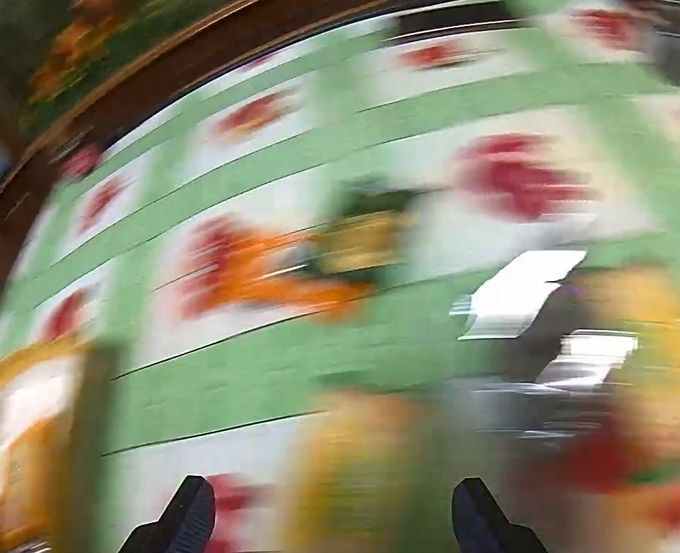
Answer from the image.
camera to the spot at (592, 157) distance pls
About 24.1cm.
camera to the spot at (161, 228) distance pls
About 36.1cm.
camera to the spot at (169, 452) distance pls
About 22.1cm.
camera to the spot at (129, 291) distance pls
About 32.7cm.
camera to the spot at (385, 462) distance pls
About 17.7cm.
